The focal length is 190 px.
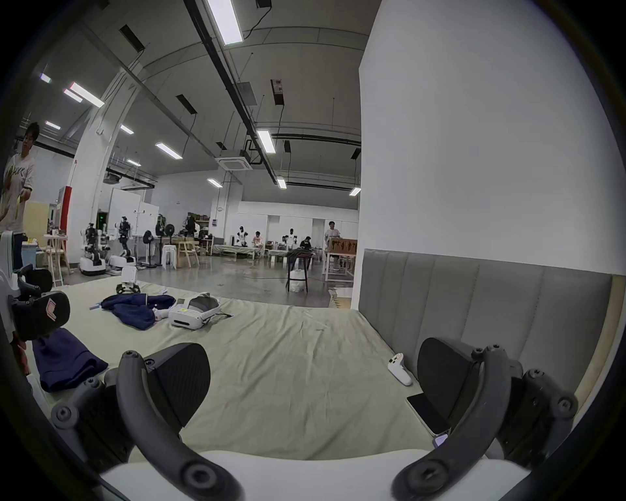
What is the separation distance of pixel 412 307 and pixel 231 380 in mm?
585

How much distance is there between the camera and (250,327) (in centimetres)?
73.3

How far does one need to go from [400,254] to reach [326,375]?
1.652 feet

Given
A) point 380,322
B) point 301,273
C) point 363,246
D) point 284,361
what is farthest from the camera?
point 301,273

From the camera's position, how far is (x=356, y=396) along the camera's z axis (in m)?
0.38

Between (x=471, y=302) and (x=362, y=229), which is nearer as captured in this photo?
(x=471, y=302)

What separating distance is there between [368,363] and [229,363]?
0.45 metres

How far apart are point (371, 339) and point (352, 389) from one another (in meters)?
0.34

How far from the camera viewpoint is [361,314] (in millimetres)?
1019

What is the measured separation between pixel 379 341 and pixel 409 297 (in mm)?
266

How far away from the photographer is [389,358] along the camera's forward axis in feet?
1.83

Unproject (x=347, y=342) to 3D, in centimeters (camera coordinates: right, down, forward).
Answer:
(13.7, 37.0, 68.1)

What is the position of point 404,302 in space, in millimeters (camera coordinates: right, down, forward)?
(321, 182, 585)

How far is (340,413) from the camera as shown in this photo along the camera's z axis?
1.047 ft

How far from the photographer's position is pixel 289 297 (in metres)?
2.97

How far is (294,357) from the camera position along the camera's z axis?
0.55 m

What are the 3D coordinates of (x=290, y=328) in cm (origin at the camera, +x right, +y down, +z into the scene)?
(-10.0, 34.7, 78.5)

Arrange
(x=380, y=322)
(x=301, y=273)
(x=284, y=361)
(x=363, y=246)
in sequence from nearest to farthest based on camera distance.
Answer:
(x=284, y=361)
(x=380, y=322)
(x=363, y=246)
(x=301, y=273)

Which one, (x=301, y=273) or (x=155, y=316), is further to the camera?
(x=301, y=273)

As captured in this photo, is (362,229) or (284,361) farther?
(362,229)

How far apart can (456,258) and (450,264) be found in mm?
21

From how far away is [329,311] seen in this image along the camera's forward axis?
1.06 m

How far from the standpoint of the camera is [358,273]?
1.45 meters
